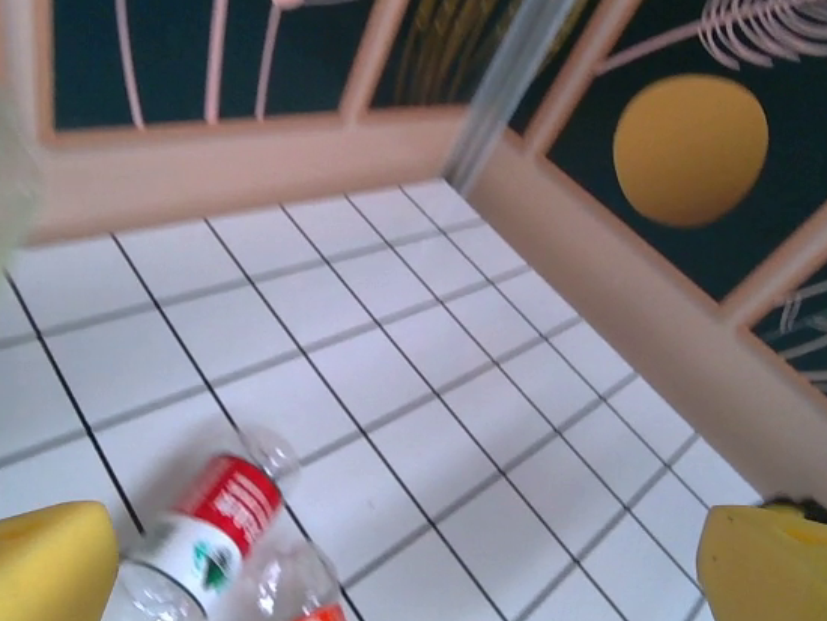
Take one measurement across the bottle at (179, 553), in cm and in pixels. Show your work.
True size ≈ 5.9 cm
Opposite edges: (147, 530), (226, 586)
Size in pixels = √((226 - 147)² + (586 - 530)²) = 97 px
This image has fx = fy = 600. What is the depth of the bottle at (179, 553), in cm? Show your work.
Distance from the camera = focal length × true size / size in pixels = 600 × 5.9 / 97 = 36.5 cm
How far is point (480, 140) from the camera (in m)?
0.890
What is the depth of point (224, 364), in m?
0.533
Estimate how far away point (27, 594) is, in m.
0.073
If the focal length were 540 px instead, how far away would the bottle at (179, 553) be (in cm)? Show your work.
Distance from the camera = focal length × true size / size in pixels = 540 × 5.9 / 97 = 32.8 cm
